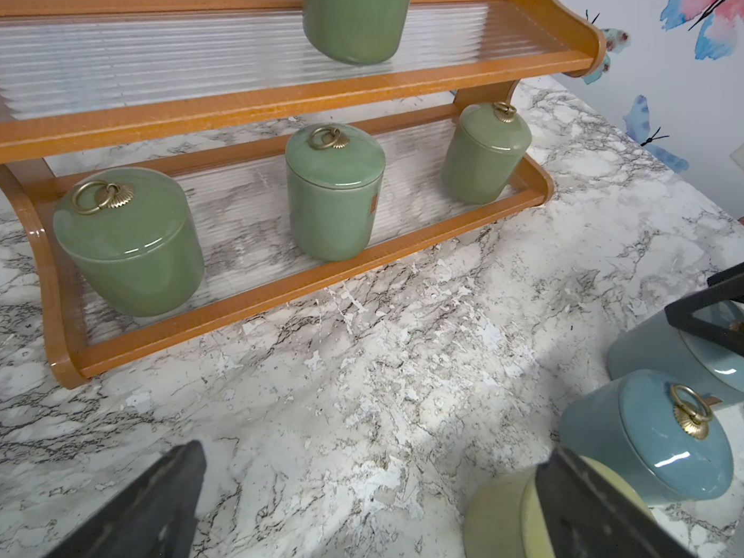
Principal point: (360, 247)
pos of the sage canister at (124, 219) relative to cam, x right, y down, z forward, in cm -> (-15.1, -2.2, 22.1)
